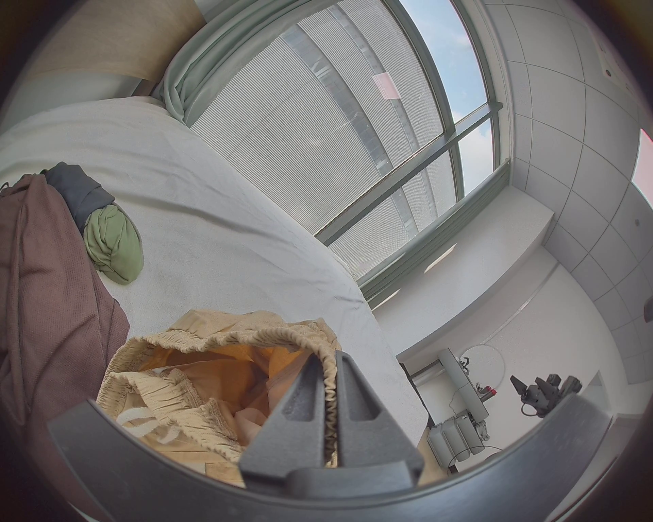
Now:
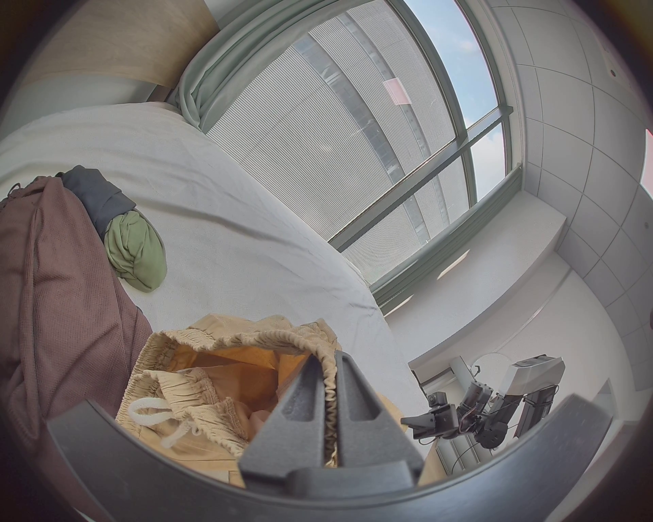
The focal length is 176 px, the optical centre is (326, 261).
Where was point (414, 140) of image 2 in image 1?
[401, 134]
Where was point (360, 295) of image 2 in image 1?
[346, 289]
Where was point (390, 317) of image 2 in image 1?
[378, 311]
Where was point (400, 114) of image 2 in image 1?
[389, 109]
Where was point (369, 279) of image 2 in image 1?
[357, 273]
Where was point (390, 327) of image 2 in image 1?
[378, 320]
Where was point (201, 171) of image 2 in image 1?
[183, 164]
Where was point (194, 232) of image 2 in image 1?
[172, 226]
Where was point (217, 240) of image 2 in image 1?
[196, 233]
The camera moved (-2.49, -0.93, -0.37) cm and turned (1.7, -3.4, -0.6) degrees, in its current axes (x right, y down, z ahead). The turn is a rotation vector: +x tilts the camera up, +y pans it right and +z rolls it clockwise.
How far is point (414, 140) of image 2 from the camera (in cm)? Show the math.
In image 1: (401, 134)
Lens distortion: too large to triangulate
Depth ≈ 119.1 cm
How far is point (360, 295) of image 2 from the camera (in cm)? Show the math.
In image 1: (346, 289)
Lens distortion: small
Without the rotation = (346, 289) rotated by (-1.7, 3.4, 0.6) degrees = (356, 295)
Disparity in x = 356 - 360 = -4 px, too small to triangulate
Depth ≈ 116.3 cm
